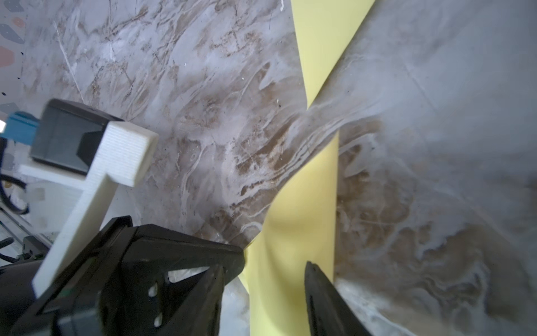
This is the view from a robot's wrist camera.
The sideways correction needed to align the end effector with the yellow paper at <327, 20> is 4.0 cm right.
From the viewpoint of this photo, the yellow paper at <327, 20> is 12.4 cm away.
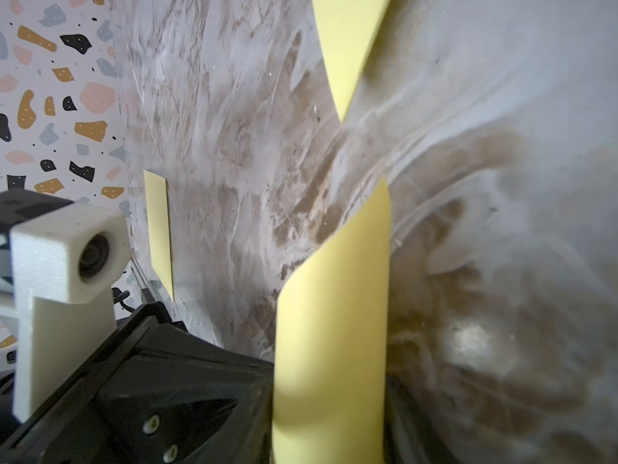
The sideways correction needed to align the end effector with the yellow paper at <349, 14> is 0.5 cm right.
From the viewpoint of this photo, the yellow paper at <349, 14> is 7.6 cm away.
